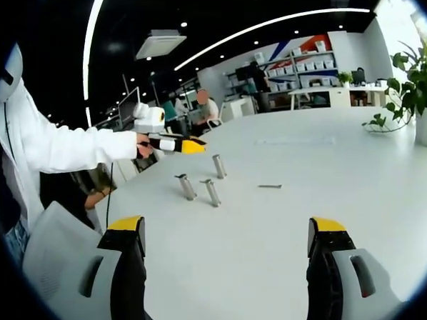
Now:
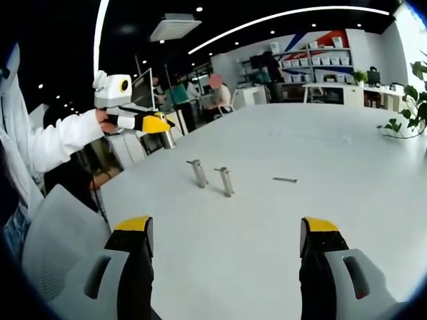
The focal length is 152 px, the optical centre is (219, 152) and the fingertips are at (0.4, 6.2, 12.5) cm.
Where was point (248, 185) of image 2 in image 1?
[235, 194]
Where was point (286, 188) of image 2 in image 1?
[273, 195]
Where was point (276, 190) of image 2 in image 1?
[262, 198]
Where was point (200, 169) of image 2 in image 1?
[187, 183]
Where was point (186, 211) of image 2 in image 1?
[175, 222]
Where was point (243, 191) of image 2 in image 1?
[231, 201]
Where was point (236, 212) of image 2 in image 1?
[224, 221]
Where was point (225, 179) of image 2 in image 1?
[211, 190]
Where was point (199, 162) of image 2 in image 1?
[186, 176]
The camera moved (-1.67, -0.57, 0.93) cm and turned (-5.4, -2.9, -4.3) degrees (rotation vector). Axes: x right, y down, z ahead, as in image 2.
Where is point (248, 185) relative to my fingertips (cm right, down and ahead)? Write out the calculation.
In image 1: (235, 194)
Lens distortion: small
Without the rotation = (235, 194) rotated by (5.4, 2.9, 4.3) degrees = (240, 180)
Parallax in x = 240 - 248 = -8 px, too small to triangulate
Estimated depth ≈ 31.3 cm
Right of the camera ≈ 6.2 cm
Down from the camera ≈ 7.0 cm
Offset = (right, down, depth) - fingertips = (6.2, 7.0, 31.3) - (0.4, 6.2, 12.5) = (5.8, 0.8, 18.8) cm
Is that point where the fingertips would close? no
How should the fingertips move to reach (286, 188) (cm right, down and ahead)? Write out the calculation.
In image 1: (273, 195)
Lens distortion: small
Without the rotation = (273, 195) rotated by (5.4, 2.9, 4.3) degrees = (278, 185)
Parallax in x = 278 - 286 = -8 px, too small to triangulate
Estimated depth ≈ 27.0 cm
Right of the camera ≈ 13.1 cm
Down from the camera ≈ 7.1 cm
Offset = (right, down, depth) - fingertips = (13.1, 7.1, 27.0) - (0.4, 6.2, 12.5) = (12.7, 0.9, 14.5) cm
Is that point where the fingertips would close? no
